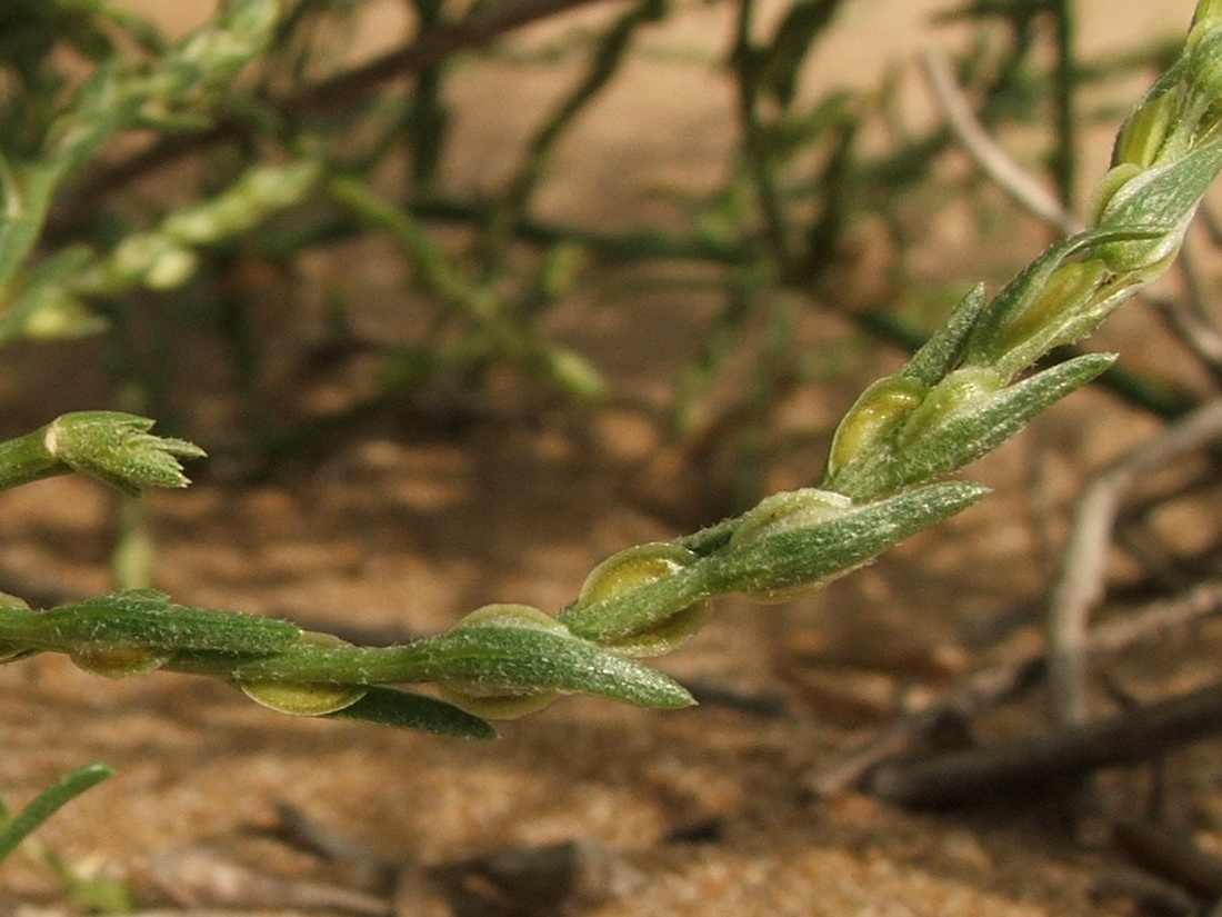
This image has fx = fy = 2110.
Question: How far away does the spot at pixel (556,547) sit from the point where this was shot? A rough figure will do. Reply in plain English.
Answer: 15 cm from the camera.

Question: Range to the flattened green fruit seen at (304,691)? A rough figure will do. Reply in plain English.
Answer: Its depth is about 6 cm.

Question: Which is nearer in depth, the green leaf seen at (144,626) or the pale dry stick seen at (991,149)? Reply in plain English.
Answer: Looks like the green leaf.

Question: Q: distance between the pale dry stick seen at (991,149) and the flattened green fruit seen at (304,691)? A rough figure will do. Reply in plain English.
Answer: Approximately 7 cm.

